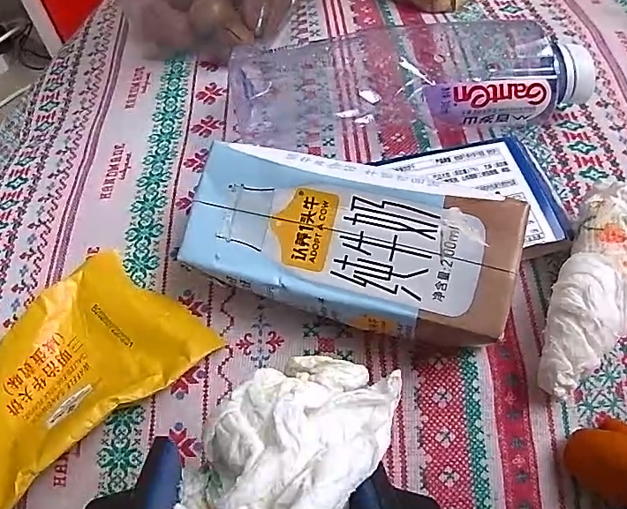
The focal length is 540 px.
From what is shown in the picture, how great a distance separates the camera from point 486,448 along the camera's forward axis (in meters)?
0.180

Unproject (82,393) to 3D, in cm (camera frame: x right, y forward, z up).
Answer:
(-8.9, 19.1, -5.3)

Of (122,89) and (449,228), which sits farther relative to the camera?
(122,89)

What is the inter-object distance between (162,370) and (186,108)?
0.542 ft

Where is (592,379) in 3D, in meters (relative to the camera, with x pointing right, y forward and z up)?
(0.110, 0.188, -0.045)

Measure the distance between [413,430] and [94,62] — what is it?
0.311m

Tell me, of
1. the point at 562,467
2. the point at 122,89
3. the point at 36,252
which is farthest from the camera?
the point at 122,89

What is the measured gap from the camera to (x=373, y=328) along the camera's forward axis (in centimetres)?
18.9

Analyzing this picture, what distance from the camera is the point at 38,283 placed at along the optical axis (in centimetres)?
23.6

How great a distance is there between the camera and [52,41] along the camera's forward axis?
761 millimetres

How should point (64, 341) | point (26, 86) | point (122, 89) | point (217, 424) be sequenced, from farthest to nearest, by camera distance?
point (26, 86) > point (122, 89) > point (64, 341) > point (217, 424)

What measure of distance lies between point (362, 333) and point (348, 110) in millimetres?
110

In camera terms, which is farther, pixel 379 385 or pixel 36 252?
pixel 36 252

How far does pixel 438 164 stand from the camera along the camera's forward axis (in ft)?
0.748

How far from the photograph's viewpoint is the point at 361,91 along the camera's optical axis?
247 mm

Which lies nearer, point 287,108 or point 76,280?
point 76,280

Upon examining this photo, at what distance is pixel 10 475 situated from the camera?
0.550 ft

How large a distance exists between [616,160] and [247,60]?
0.190 metres

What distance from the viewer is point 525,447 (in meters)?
0.179

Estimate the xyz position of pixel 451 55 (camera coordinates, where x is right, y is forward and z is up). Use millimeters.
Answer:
(64, 234, 93)

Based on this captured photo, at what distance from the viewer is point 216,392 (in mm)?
198

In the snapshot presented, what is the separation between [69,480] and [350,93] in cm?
20.9

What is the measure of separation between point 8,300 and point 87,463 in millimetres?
97
